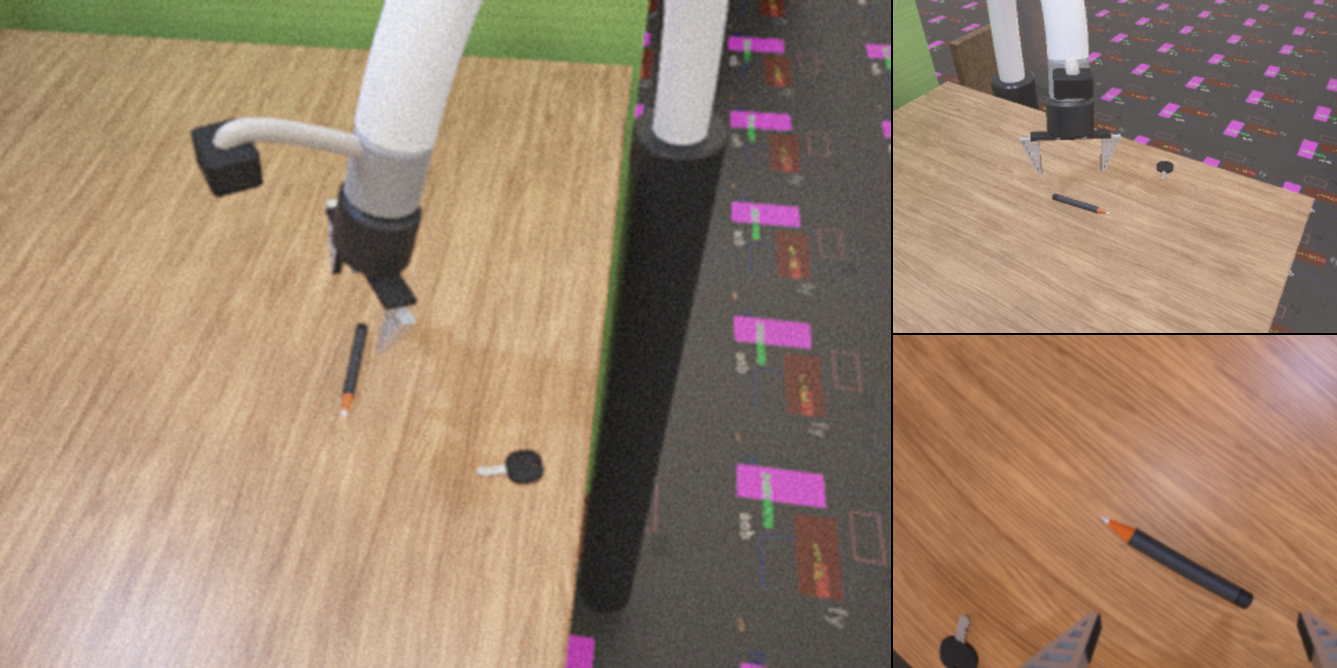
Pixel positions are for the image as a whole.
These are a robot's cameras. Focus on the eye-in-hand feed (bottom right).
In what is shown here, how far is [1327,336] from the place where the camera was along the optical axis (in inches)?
7.40

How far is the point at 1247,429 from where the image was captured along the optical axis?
0.657 feet

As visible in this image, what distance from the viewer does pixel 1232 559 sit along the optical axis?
20.8 cm

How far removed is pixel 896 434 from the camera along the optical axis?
232 millimetres

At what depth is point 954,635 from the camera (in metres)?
0.238

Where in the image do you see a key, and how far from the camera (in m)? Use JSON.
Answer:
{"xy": [960, 651], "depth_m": 0.234}

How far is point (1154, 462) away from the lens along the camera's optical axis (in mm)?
209

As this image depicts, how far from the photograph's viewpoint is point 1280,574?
0.205 m

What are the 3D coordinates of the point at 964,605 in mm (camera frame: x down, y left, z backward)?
(66, 95, -234)

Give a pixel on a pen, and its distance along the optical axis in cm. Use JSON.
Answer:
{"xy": [1183, 565], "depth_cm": 20.2}

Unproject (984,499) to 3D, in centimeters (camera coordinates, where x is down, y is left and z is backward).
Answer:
(0.1, 7.7, -22.6)

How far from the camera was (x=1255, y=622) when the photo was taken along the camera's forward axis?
209mm
